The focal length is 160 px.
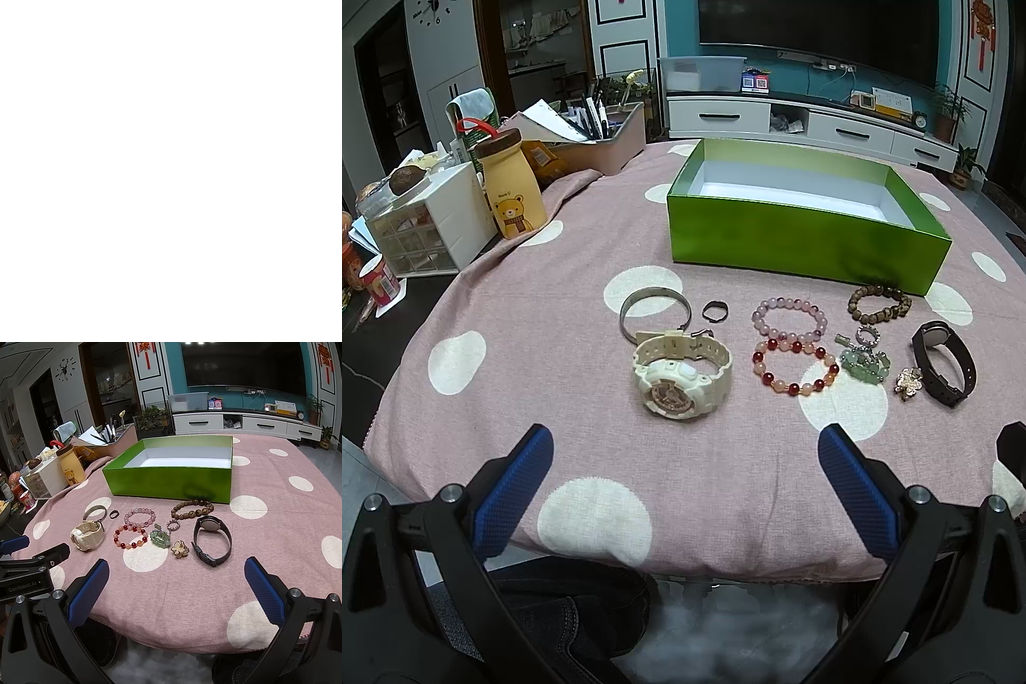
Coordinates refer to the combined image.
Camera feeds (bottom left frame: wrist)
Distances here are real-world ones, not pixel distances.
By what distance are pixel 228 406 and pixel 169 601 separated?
2293 millimetres

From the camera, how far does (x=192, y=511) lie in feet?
0.913

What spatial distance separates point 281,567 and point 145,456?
47.4 cm

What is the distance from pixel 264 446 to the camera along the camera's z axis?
1.593ft

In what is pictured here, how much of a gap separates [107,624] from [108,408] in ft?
11.678

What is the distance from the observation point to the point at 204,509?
0.278 m

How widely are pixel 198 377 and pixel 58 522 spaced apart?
2.170 m

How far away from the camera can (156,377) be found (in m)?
1.605

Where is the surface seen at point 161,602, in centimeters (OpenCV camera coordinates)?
(-1.2, 10.9, 17.8)

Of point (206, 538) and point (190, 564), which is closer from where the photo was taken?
point (190, 564)

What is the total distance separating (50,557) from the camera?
0.391ft

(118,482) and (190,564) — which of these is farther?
(118,482)

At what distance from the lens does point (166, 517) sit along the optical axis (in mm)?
291

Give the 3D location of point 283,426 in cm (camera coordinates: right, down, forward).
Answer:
(136.5, -105.8, 141.5)

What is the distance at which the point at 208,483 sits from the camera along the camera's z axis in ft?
0.898

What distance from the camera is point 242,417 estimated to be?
153.6cm

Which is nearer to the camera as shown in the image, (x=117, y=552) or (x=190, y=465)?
(x=117, y=552)
